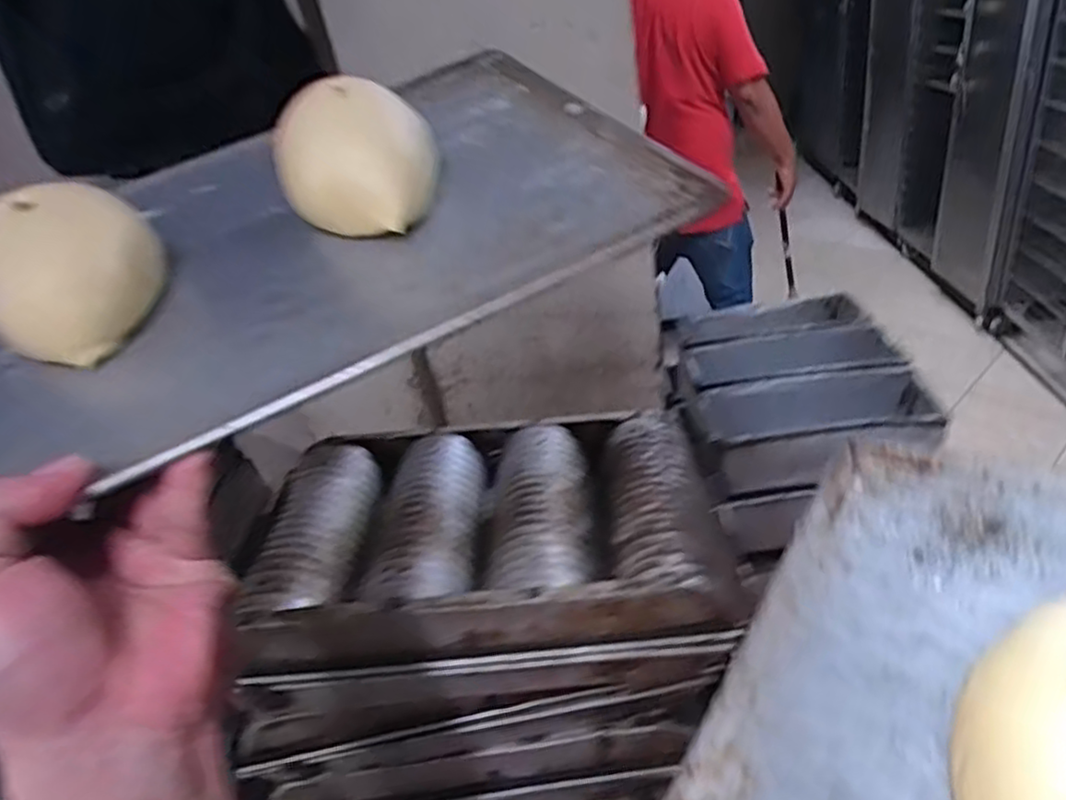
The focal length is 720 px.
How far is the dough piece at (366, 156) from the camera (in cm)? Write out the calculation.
Edges: (273, 159), (440, 159)
True span ≈ 8.6 cm
Apparent span = 440 - 273 = 167 px
Distance = focal length · true span / apparent span = 720 · 8.6 / 167 = 37.1 cm
